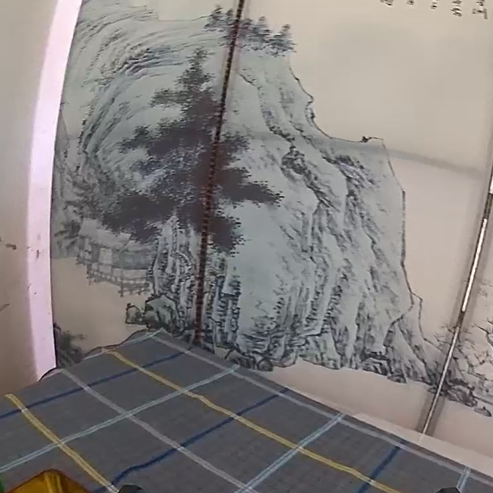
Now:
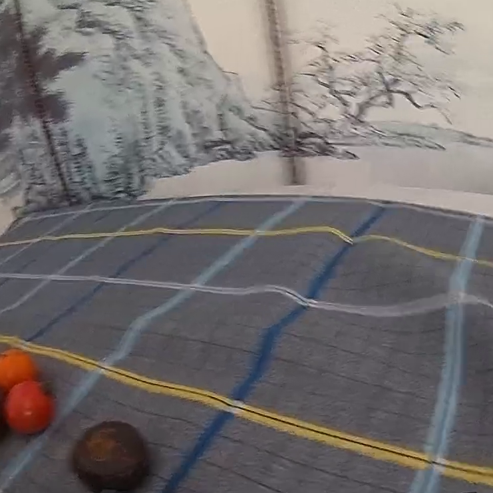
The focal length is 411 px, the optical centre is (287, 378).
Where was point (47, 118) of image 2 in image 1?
[209, 239]
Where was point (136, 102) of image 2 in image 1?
[314, 277]
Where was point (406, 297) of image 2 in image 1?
out of view
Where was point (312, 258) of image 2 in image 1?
out of view
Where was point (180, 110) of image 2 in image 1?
[355, 309]
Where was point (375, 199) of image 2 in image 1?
out of view
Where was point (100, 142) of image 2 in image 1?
[258, 296]
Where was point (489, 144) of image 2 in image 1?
out of view
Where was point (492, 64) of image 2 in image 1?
out of view
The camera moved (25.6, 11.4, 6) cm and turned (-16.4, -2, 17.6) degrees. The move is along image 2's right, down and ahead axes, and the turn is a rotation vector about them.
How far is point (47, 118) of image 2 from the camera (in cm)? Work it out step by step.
Same point in image 1: (209, 239)
Lens distortion: too large to triangulate
Depth by eye ≈ 60.1 cm
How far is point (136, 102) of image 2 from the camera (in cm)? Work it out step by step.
Same point in image 1: (314, 277)
Lens distortion: too large to triangulate
Depth by eye ≈ 57.6 cm
